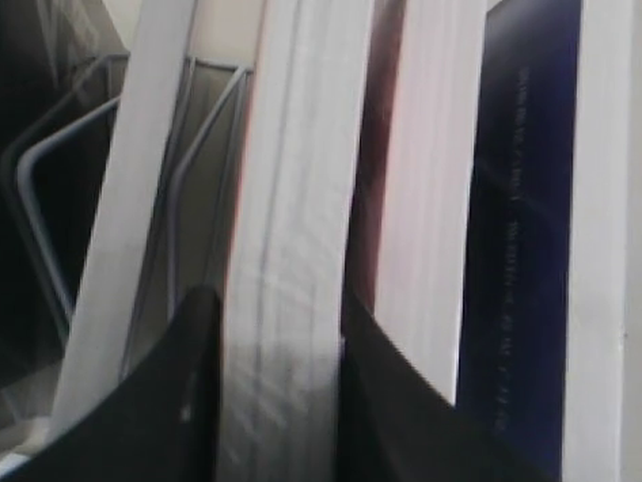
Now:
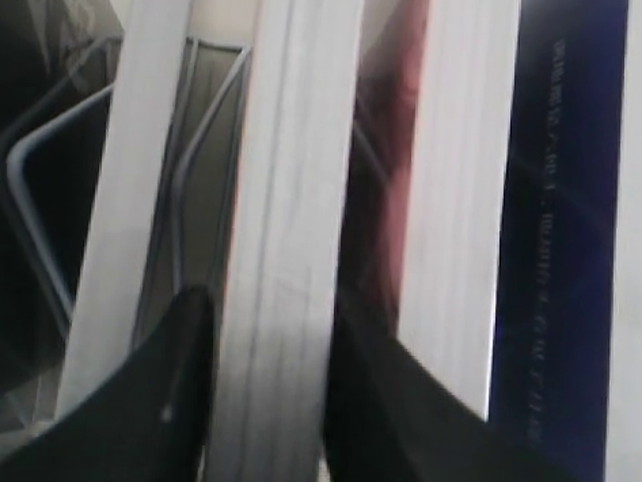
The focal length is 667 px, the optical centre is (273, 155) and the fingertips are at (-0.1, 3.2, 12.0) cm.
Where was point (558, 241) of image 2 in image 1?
[523, 246]
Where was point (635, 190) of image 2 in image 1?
[588, 200]
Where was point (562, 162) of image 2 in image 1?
[526, 175]
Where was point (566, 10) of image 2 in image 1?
[529, 40]
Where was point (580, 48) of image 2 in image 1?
[541, 74]
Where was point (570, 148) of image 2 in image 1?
[533, 162]
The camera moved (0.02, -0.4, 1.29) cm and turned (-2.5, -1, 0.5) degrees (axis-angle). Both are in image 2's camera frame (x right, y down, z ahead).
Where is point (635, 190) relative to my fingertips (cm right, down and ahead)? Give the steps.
In image 1: (588, 200)
Lens distortion: small
Corrected for the turn = (588, 200) rotated by (2.5, 1, -0.5) degrees = (602, 168)
Shift in x = 602 − 635 = -33 px
Pixels from centre = 602 − 273 = 329 px
Depth = (focal length × move right − pixels from centre × move ahead) / shift = (667 × 0.02 − 329 × 1.29) / (-33) = (13.34 − 424.41) / (-33) = -411.07 / (-33) = 12.5 cm
Right of the camera = (x − centre x) × depth / focal length = (635 − 273) × 12.5 / 667 = 6.8 cm
Down from the camera = (y − centre y) × depth / focal length = (190 − 155) × 12.5 / 667 = 0.7 cm
Offset = (right, down, depth) − fingertips = (6.8, 0.7, 12.5) − (-0.1, 3.2, 12.0) = (6.9, -2.5, 0.5) cm
Between the fingers? no
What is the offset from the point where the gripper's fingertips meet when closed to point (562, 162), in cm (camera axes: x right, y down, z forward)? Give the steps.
In image 1: (526, 175)
Lens distortion: small
Corrected for the turn = (526, 175) rotated by (2.5, 1, -0.5) degrees = (539, 144)
Shift in x = 539 − 562 = -23 px
Pixels from centre = 539 − 273 = 266 px
Depth = (focal length × move right − pixels from centre × move ahead) / shift = (667 × 0.02 − 266 × 1.29) / (-23) = (13.34 − 343.14) / (-23) = -329.8 / (-23) = 14.3 cm
Right of the camera = (x − centre x) × depth / focal length = (562 − 273) × 14.3 / 667 = 6.2 cm
Down from the camera = (y − centre y) × depth / focal length = (162 − 155) × 14.3 / 667 = 0.2 cm
Offset = (right, down, depth) − fingertips = (6.2, 0.2, 14.3) − (-0.1, 3.2, 12.0) = (6.3, -3.0, 2.3) cm
Between the fingers? no
